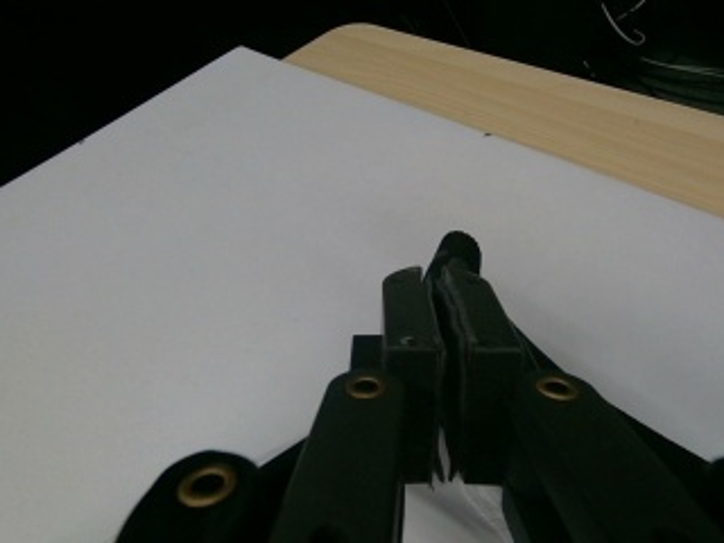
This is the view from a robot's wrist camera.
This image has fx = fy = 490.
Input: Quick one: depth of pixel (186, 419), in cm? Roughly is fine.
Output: roughly 16cm
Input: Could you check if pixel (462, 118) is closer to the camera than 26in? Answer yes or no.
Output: yes
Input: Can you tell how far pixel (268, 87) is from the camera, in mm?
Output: roughly 298mm
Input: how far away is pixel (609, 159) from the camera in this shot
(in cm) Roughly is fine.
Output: roughly 24cm
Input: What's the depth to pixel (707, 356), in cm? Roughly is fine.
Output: roughly 14cm
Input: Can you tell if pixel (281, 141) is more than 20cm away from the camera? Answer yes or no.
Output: yes
